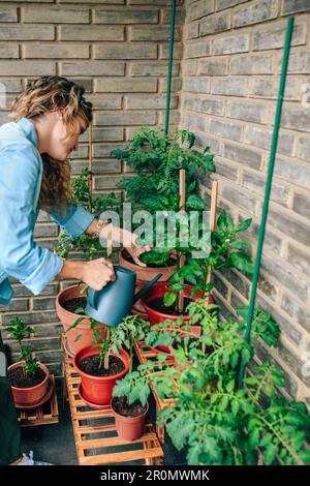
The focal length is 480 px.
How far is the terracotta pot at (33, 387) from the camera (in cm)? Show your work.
Edges: (23, 361), (23, 407)
Actual span ≈ 22.2 cm
Span in the image = 407 − 361 = 46 px
Depth = focal length × actual span ÷ span in the image = 480 × 22.2 ÷ 46 = 231.7 cm
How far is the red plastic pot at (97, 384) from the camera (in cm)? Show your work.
Edges: (98, 347), (98, 405)
Actual span ≈ 21.4 cm
Span in the image = 405 − 347 = 58 px
Depth = focal length × actual span ÷ span in the image = 480 × 21.4 ÷ 58 = 177.1 cm
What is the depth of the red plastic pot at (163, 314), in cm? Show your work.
Edges: (168, 281), (168, 352)
Actual span ≈ 26.6 cm
Span in the image = 352 − 281 = 71 px
Depth = focal length × actual span ÷ span in the image = 480 × 26.6 ÷ 71 = 179.8 cm
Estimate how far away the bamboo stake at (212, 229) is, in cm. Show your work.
Edges: (215, 180), (208, 283)
Actual span ≈ 32.6 cm
Span in the image = √((215 − 208)² + (283 − 180)²) = 103 px
Depth = focal length × actual span ÷ span in the image = 480 × 32.6 ÷ 103 = 151.9 cm
